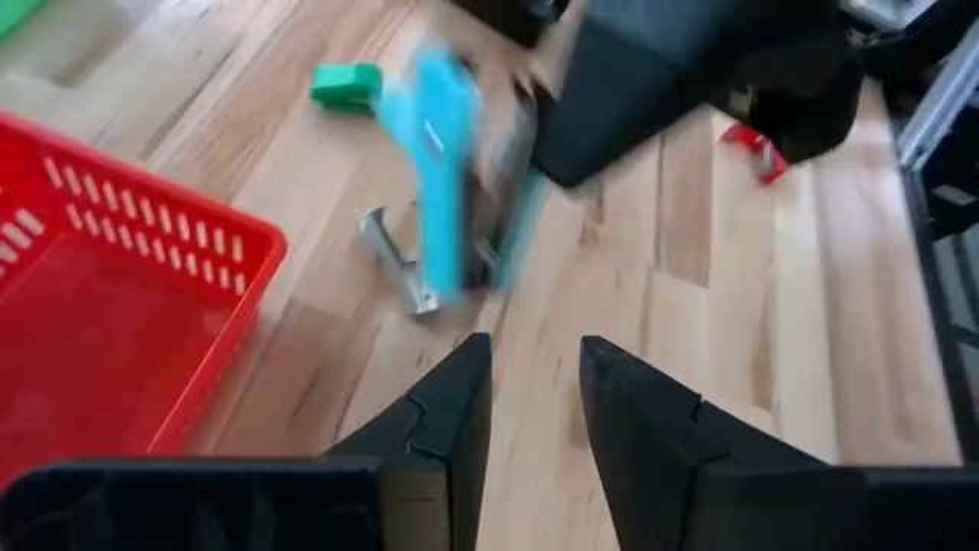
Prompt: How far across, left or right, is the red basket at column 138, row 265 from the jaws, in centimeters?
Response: 17 cm to the left

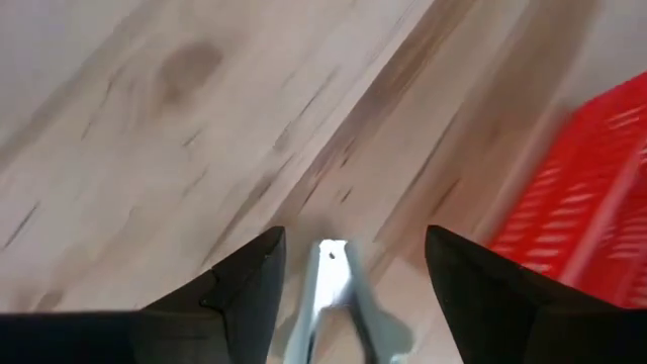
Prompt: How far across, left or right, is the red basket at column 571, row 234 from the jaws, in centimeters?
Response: 8 cm to the right

